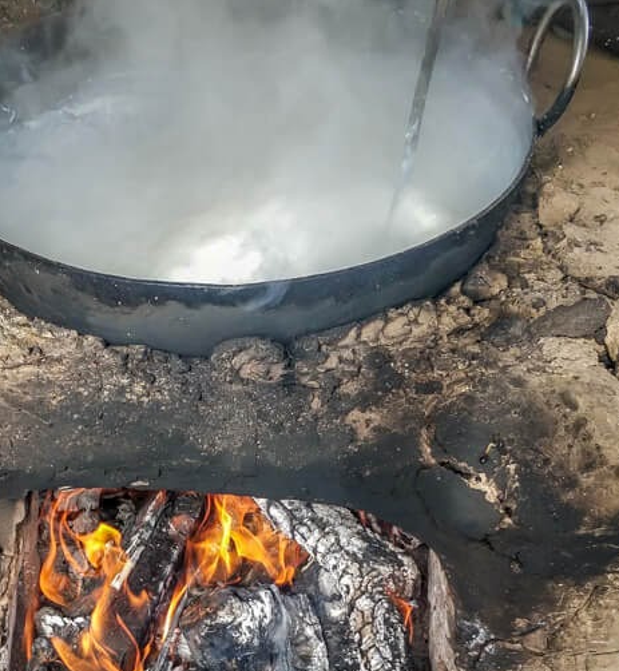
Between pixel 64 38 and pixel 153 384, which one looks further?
pixel 64 38

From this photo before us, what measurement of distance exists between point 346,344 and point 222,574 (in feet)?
2.17

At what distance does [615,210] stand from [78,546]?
1448 millimetres

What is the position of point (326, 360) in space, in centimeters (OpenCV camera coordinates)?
(3, 5, 209)

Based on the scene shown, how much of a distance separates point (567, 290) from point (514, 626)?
0.69 meters

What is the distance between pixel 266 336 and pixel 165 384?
223 millimetres

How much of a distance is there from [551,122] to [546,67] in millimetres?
1031

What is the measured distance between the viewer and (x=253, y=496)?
2.16 metres

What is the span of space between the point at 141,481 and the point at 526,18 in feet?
4.81

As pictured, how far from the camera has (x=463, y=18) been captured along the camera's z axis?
2.38 meters

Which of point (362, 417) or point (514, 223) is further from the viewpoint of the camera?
point (514, 223)

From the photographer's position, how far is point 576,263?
2.28 metres

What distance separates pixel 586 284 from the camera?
7.37 feet

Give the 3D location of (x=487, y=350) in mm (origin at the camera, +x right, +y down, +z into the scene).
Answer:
(348, 34, 2107)

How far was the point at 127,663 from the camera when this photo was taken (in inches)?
87.8

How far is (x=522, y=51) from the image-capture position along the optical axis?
2657mm

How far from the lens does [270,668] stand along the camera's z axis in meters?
2.29

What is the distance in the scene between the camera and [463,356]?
2101 millimetres

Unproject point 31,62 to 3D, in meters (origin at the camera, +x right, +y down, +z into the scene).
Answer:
(-0.65, -0.64, 2.45)

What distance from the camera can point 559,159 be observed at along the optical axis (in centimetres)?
255

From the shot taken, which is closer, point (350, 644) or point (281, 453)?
point (281, 453)
